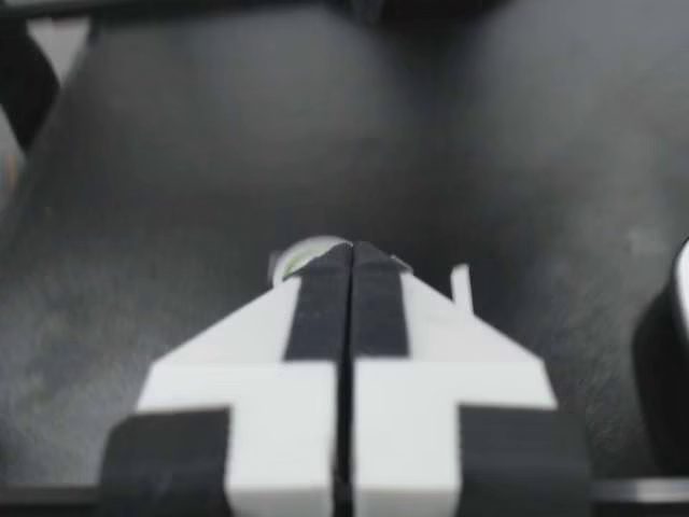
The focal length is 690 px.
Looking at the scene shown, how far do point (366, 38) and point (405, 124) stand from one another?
0.389 ft

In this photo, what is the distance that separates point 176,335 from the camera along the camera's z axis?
39.6cm

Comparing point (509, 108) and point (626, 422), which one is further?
point (509, 108)

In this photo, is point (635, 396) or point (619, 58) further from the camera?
point (619, 58)

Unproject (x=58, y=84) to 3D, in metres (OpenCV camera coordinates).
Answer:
(-0.241, -0.157, 0.585)

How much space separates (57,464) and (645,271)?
1.088ft

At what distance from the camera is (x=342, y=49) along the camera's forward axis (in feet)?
1.836

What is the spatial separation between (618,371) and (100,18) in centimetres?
55.6

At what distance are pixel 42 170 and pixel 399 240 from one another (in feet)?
0.919

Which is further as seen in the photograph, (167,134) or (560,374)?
(167,134)

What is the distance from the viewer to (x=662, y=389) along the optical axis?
335mm

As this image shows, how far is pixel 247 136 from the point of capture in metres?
0.504

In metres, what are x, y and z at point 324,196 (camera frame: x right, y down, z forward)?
(-0.011, -0.047, 0.452)

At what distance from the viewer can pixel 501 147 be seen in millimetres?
460

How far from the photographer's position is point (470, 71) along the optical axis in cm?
51.8

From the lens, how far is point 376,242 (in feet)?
1.382

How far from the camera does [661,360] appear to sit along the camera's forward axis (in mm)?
345

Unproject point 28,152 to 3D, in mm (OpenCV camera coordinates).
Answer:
(-241, -90, 528)

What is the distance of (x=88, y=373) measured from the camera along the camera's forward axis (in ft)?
1.270

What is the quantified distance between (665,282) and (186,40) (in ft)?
1.441

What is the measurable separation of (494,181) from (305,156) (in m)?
0.132
